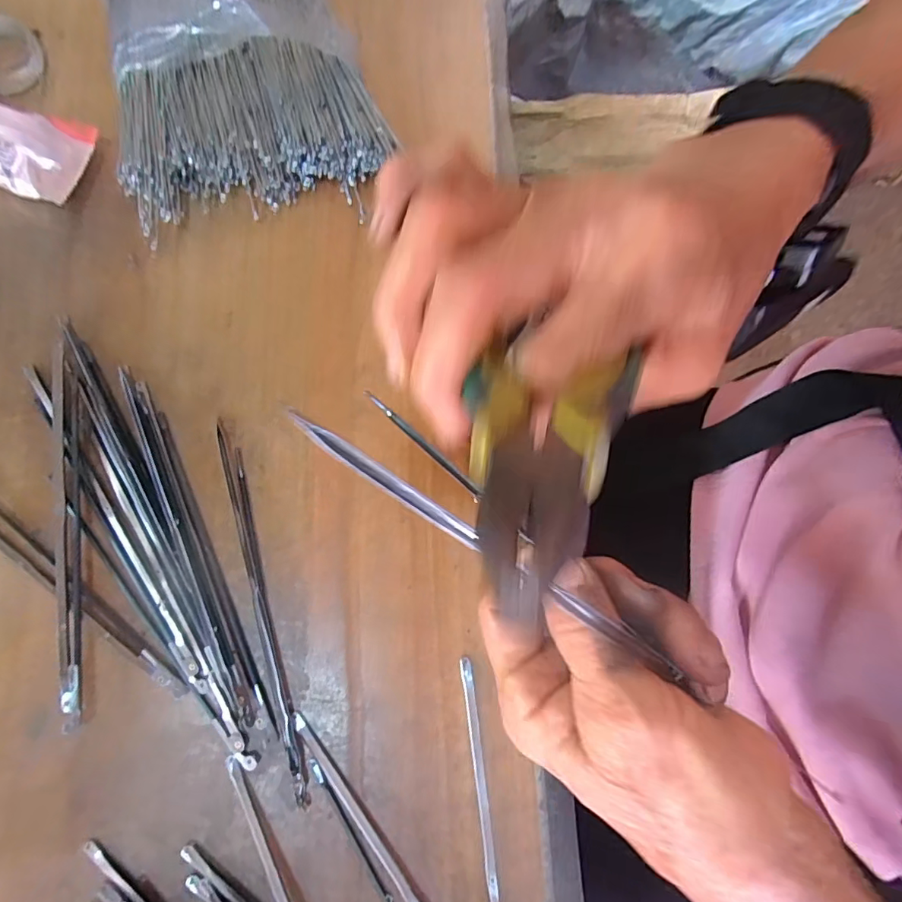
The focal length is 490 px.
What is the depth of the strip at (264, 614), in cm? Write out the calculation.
Edges: (223, 422), (302, 806)
Real span ~ 18.9 cm
Apparent span = sqrt((302 - 223)**2 + (806 - 422)**2) = 392 px
Distance from the camera = focal length * real span / apparent span = 490 * 18.9 / 392 = 23.6 cm
